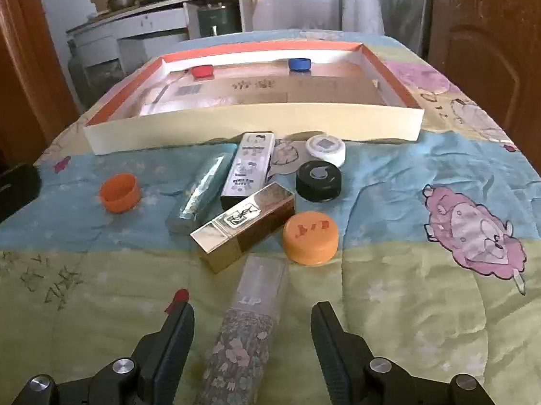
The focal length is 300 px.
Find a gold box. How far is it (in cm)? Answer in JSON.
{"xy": [244, 227], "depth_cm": 15.2}
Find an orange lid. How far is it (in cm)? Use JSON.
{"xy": [311, 238], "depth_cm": 14.8}
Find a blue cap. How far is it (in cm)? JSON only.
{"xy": [300, 65], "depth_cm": 32.9}
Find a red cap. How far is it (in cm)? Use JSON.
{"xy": [203, 71], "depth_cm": 35.1}
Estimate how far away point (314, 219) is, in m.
0.16
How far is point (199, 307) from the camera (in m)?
0.14
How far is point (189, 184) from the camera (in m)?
0.20
